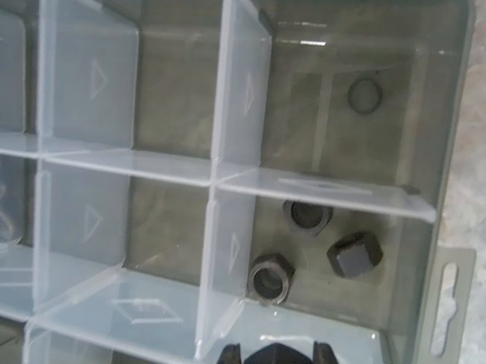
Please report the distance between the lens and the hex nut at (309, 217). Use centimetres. approx. 15.6 centimetres
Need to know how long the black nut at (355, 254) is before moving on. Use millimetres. approx. 25 millimetres
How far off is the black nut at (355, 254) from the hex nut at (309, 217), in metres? approx. 0.026 metres
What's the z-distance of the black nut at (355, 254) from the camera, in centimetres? approx. 14.6 centimetres
